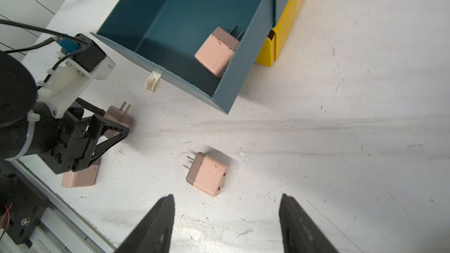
fingertip aim correction toward the yellow block seen at (272, 47)	6 cm right, 4 cm up.
tool tip to the yellow block seen at (272, 47) along axis	20 cm.
